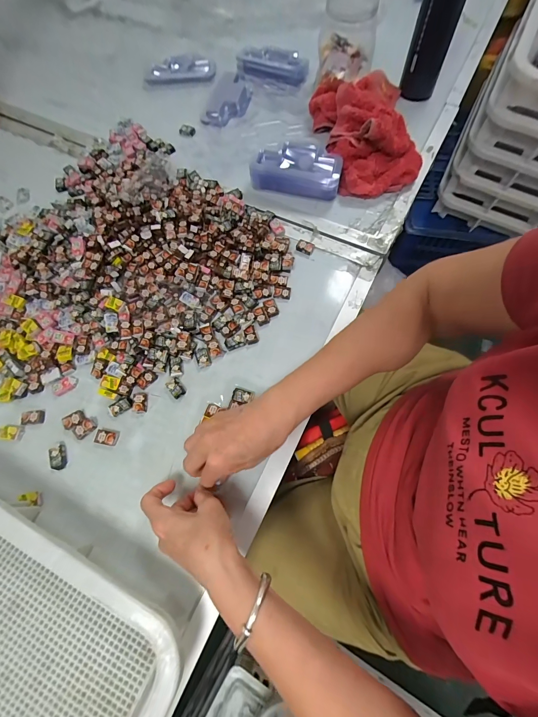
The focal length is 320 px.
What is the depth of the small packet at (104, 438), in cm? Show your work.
Edges: (95, 434), (118, 440)
Physical size ≈ 3.0 cm
Size in pixels = √((118 − 95)² + (440 − 434)²) = 24 px
Depth = focal length × physical size ÷ size in pixels = 320 × 3.0 ÷ 24 = 40.0 cm
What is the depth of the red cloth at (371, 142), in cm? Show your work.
Edges: (334, 77), (374, 198)
Physical size ≈ 20.9 cm
Size in pixels = √((374 − 334)² + (198 − 77)²) = 127 px
Depth = focal length × physical size ÷ size in pixels = 320 × 20.9 ÷ 127 = 52.7 cm
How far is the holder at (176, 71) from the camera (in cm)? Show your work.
Edges: (145, 76), (215, 71)
Physical size ≈ 13.9 cm
Size in pixels = √((215 − 145)² + (76 − 71)²) = 70 px
Depth = focal length × physical size ÷ size in pixels = 320 × 13.9 ÷ 70 = 63.5 cm
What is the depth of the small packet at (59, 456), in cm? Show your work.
Edges: (59, 442), (59, 471)
Physical size ≈ 3.6 cm
Size in pixels = 471 − 442 = 29 px
Depth = focal length × physical size ÷ size in pixels = 320 × 3.6 ÷ 29 = 39.7 cm
